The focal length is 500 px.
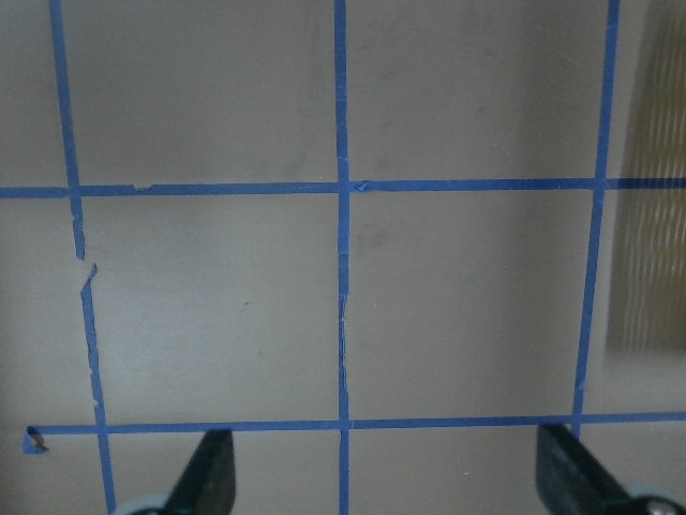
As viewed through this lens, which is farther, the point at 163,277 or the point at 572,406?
the point at 572,406

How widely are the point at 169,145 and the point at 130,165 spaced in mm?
41

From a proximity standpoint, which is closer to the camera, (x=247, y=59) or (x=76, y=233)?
(x=247, y=59)

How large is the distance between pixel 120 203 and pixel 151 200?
28mm

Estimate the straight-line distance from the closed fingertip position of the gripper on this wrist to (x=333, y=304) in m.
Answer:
0.317

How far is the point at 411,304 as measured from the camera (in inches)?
18.82

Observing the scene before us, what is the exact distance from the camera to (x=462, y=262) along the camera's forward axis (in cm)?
47.0

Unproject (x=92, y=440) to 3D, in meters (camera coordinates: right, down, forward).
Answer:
(-0.253, 0.183, 0.500)

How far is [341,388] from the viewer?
0.495 metres

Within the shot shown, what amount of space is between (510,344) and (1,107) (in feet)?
1.685

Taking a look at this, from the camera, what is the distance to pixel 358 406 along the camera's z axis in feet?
1.640

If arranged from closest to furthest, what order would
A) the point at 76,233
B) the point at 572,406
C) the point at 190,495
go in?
the point at 190,495
the point at 76,233
the point at 572,406

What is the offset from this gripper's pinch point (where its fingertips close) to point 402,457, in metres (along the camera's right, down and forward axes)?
(0.048, 0.147, 0.353)

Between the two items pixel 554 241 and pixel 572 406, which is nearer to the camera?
pixel 554 241

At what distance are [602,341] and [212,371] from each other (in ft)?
1.265

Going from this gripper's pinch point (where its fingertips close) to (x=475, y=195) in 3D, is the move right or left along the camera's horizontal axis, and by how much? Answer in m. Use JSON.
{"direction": "right", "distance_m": 0.108}

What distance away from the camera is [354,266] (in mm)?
469

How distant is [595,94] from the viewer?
44.0cm

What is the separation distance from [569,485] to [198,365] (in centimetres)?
41.6

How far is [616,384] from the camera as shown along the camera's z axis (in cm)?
50.1

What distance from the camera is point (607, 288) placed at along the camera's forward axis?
0.479 meters

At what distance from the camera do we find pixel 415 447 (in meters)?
0.511

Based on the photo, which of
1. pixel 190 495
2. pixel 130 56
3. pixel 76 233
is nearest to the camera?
pixel 190 495

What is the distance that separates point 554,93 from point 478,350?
0.247 metres

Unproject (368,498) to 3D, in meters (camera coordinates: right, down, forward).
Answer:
(0.025, 0.251, 0.523)

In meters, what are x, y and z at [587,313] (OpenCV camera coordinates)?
(0.237, 0.053, 0.484)

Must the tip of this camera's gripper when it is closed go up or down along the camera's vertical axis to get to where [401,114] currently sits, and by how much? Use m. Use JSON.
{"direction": "up", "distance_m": 0.186}
